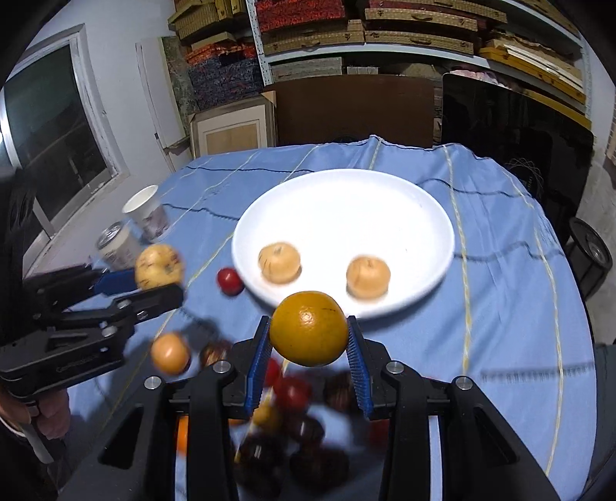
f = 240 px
**Question:** what depth is the yellow-orange citrus fruit at (308, 328) at
No need to be exact. Spell it out.
**Answer:** four inches

**Question:** Measure the spot at (451, 333) to the yellow-orange citrus fruit at (308, 328), straight line. No need to be exact. Spell it out.
**Answer:** six inches

**Question:** Would you say the spot at (407, 175) is behind the spot at (400, 120), depth-wise, from the camera's view?
**Answer:** no

**Question:** Where along the depth axis is the spot at (259, 114), counting from the camera? No need to be exact. Spell it out.
**Answer:** forty-three inches

